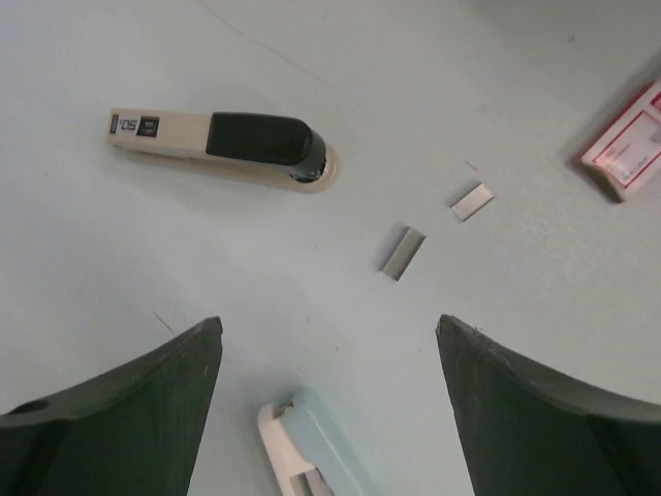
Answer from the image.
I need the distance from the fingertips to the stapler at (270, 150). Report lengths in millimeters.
102 mm.
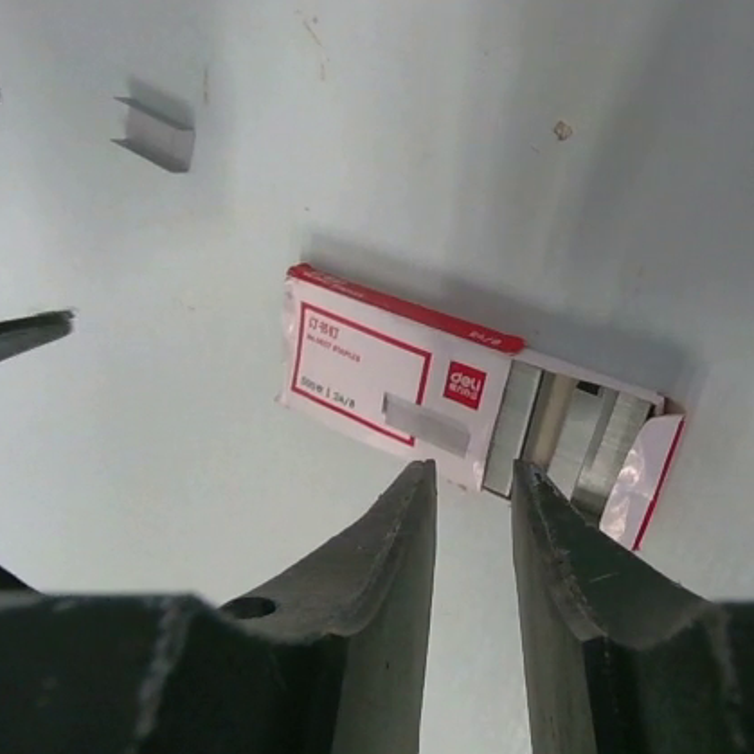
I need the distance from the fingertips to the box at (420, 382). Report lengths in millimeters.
34 mm.
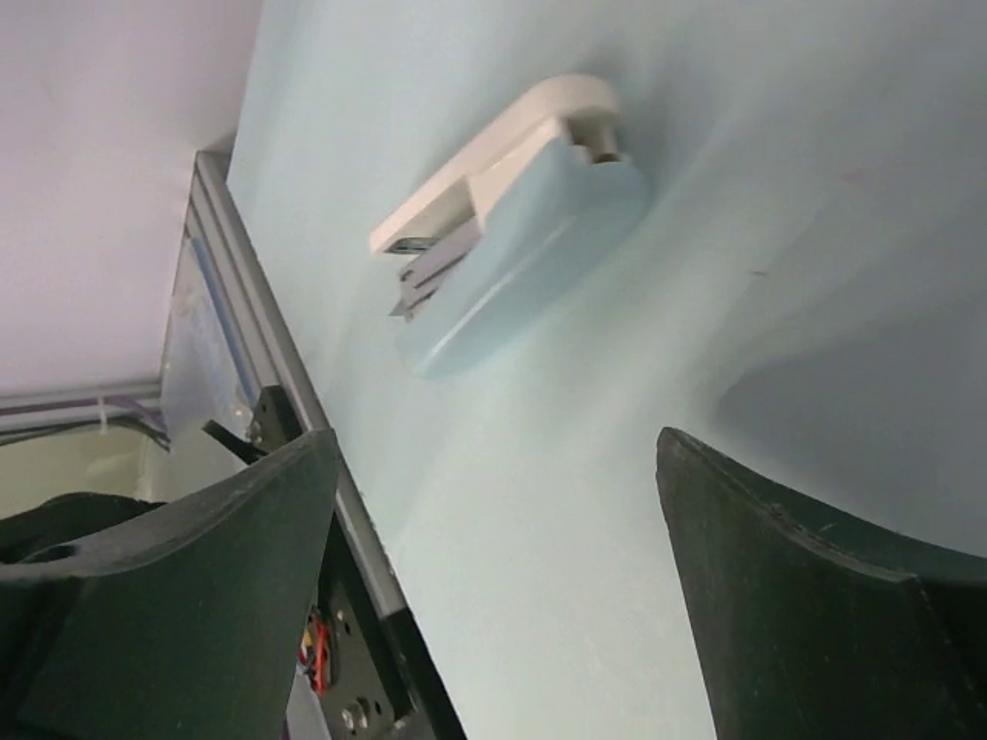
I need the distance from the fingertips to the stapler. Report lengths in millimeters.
62 mm.
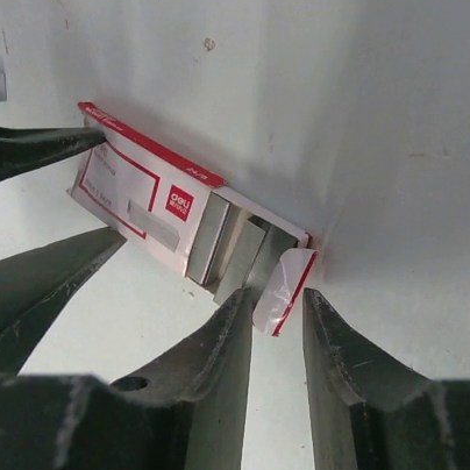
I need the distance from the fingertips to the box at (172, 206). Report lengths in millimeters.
49 mm.
